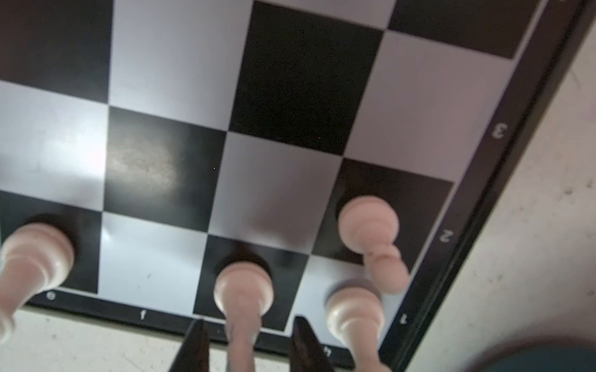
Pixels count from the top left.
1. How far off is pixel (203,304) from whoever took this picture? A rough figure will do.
~12 cm
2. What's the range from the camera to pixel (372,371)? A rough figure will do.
~10 cm
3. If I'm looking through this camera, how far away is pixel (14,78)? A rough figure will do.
~8 cm
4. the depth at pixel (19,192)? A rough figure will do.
~9 cm
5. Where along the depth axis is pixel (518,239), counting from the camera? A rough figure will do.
~14 cm
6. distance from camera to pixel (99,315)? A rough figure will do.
~12 cm
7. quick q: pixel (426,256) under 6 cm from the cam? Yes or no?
no
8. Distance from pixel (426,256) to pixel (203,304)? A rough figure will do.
~7 cm
